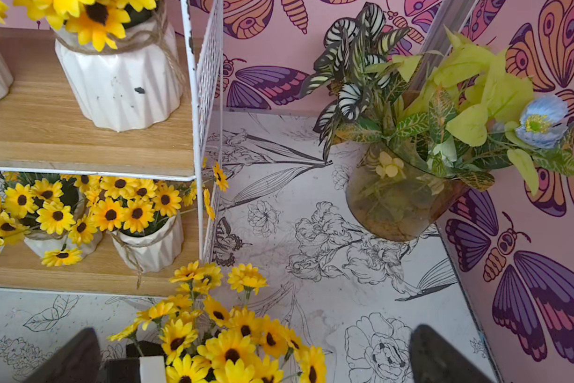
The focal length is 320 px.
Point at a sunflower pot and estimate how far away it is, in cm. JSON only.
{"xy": [127, 82], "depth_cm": 23.6}
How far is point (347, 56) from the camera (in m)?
0.37
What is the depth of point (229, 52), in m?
0.62
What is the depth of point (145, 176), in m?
0.25
